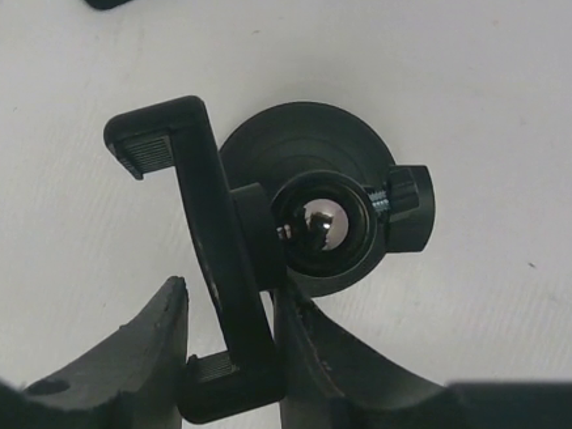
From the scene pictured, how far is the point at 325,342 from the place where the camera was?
9.5cm

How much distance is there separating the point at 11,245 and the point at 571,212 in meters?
0.336

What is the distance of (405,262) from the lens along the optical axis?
0.309 metres

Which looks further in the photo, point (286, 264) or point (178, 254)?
point (178, 254)

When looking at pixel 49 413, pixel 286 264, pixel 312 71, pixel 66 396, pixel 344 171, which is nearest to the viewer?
pixel 49 413

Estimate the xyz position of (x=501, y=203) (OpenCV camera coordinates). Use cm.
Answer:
(12.6, -0.6, 31.2)

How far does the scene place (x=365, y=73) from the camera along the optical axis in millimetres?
310

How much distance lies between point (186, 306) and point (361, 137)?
0.183 metres

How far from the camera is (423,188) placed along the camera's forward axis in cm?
15.1

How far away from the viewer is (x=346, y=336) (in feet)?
0.325

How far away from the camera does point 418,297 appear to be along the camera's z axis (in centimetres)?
30.9

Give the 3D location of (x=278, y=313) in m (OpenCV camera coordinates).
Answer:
(-0.002, 0.024, 0.122)

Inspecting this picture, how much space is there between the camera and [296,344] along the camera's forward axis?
96mm

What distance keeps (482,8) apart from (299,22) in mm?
108

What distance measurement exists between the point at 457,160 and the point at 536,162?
4.5 centimetres

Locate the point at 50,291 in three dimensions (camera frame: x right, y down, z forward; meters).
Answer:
(-0.144, 0.047, 0.299)

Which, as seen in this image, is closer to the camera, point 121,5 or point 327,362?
point 327,362

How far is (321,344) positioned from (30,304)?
0.264 meters

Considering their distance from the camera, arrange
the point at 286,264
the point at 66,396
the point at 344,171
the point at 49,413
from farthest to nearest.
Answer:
1. the point at 344,171
2. the point at 286,264
3. the point at 66,396
4. the point at 49,413

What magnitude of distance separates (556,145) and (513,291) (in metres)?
0.089

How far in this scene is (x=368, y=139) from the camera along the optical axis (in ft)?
0.948

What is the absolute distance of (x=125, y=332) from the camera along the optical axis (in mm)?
99

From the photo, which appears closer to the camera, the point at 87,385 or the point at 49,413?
the point at 49,413
